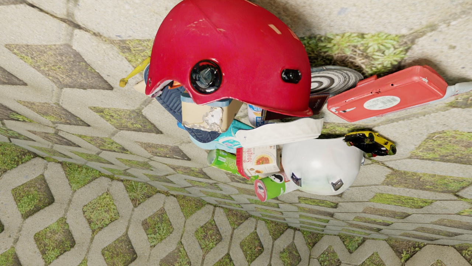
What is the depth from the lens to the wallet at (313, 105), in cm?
65.9
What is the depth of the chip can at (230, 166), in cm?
126.8
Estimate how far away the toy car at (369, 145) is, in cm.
82.8
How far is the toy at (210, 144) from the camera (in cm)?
109.9
